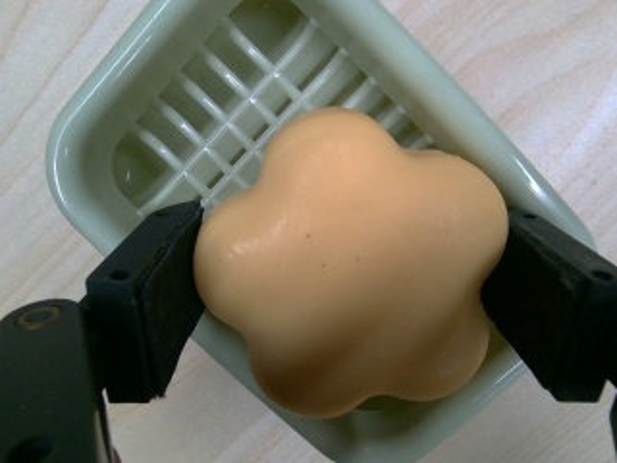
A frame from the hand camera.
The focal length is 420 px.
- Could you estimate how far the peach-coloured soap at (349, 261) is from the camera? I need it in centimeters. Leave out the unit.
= 7.0
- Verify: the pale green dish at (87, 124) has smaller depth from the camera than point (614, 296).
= nope
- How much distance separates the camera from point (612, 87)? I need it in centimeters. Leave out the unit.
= 11.7
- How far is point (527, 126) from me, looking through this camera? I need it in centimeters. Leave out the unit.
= 12.0
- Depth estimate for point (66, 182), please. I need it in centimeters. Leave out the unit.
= 9.8
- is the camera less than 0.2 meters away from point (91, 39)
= yep
